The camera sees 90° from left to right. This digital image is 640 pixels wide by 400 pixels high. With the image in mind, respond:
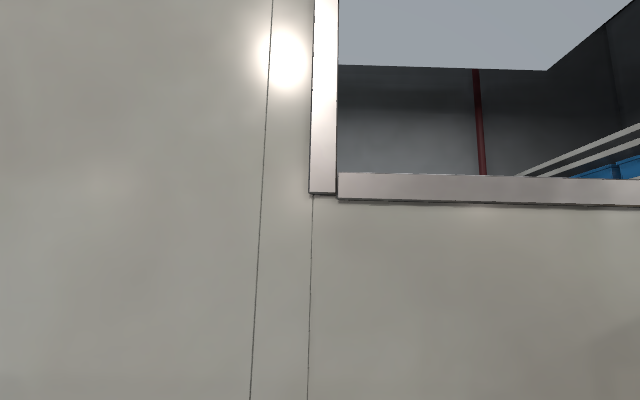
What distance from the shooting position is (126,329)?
572mm

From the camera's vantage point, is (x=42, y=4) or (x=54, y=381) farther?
(x=42, y=4)

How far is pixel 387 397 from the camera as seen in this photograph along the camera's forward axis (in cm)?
55.8

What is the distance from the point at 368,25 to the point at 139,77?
2.473 m

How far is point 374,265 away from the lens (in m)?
0.599

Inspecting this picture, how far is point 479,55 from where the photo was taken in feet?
9.935

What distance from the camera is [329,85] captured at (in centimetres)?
65.2

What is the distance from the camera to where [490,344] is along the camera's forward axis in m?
0.576

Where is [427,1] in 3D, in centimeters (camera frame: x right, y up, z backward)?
(81.2, 149.9, -241.5)

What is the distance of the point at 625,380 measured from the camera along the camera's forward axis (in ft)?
1.866

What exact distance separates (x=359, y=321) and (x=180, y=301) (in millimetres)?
328

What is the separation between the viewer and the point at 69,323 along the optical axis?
57.3 cm

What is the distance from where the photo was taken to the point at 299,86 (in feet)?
2.177

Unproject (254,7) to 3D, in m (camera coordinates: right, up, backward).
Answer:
(-0.143, 0.419, -0.696)

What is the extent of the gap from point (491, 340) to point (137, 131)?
78.3 centimetres

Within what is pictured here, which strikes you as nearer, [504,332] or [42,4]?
[504,332]

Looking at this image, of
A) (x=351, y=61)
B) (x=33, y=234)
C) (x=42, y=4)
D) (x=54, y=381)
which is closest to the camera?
(x=54, y=381)

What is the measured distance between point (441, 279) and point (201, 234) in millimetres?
458

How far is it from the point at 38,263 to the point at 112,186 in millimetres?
188

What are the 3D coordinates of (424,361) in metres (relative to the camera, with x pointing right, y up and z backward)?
(0.186, -0.288, -0.570)

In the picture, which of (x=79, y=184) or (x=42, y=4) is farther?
(x=42, y=4)

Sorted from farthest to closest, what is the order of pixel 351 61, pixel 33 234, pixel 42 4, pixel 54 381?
1. pixel 351 61
2. pixel 42 4
3. pixel 33 234
4. pixel 54 381

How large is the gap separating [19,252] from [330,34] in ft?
2.415
